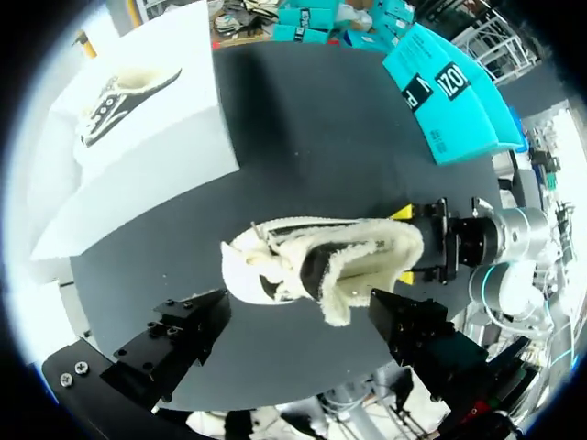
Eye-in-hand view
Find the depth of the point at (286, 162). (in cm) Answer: The camera is 25.9 centimetres from the point at (286, 162).
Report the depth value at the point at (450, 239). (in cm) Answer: Roughly 22.2 centimetres from the viewpoint.
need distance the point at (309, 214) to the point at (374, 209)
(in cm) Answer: approx 10.6 centimetres
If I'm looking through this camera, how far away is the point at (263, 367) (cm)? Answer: 23.5 centimetres or so.
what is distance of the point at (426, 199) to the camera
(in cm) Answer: Roughly 31.3 centimetres.
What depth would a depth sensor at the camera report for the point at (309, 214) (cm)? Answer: The camera is 26.1 centimetres from the point at (309, 214).
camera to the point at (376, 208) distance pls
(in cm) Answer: 28.5 centimetres.
